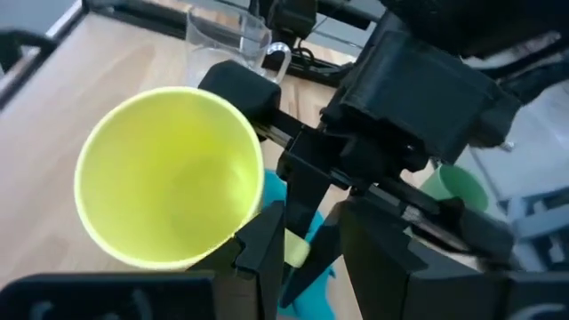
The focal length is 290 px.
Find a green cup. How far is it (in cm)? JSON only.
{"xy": [451, 182], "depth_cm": 43.5}
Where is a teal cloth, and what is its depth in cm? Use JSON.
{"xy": [308, 308], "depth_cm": 32.2}
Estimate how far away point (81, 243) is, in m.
0.181
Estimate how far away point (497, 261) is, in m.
0.146
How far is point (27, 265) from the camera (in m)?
0.165
